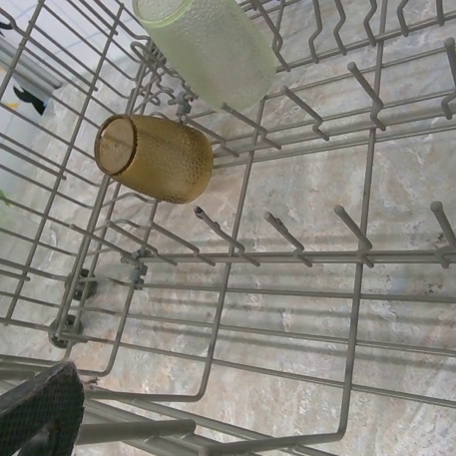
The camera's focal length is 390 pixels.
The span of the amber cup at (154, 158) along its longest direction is 98 millimeters.
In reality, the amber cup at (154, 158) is 64 millimeters wide.
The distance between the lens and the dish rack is 247 millimeters.
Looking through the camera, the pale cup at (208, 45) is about 292 millimeters away.
